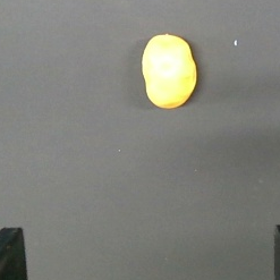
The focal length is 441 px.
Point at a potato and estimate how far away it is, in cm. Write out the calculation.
Pixel: (169, 72)
Edge pixels: (169, 34), (169, 108)
Size in pixels = 108 - 34 = 74 px
True size ≈ 9.4 cm
Depth = focal length * true size / size in pixels = 441 * 9.4 / 74 = 56.0 cm
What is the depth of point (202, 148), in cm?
61.7
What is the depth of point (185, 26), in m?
0.581
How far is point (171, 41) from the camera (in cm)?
55.6
